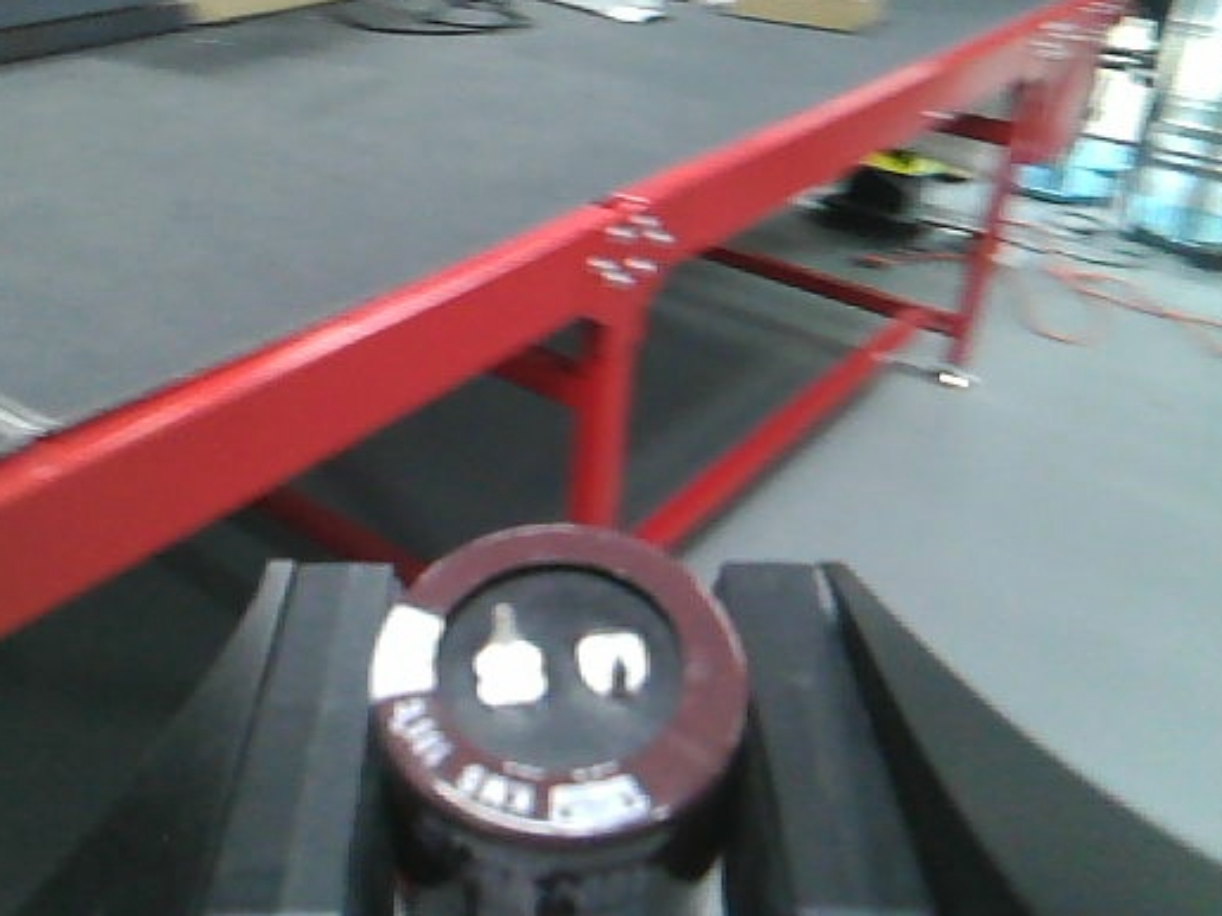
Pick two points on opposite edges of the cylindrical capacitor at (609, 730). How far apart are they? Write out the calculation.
Physical size ≈ 2.8 cm
Edges: (378, 730), (741, 730)
Apparent size = 741 - 378 = 363 px
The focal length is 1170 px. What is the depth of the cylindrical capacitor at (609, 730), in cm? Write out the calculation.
Depth = focal length × physical size / apparent size = 1170 × 2.8 / 363 = 9.0 cm
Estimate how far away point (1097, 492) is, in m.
2.953
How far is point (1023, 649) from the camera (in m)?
2.442
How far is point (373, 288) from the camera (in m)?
0.879
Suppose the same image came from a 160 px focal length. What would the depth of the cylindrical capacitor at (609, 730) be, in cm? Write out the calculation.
Depth = focal length × physical size / apparent size = 160 × 2.8 / 363 = 1.2 cm
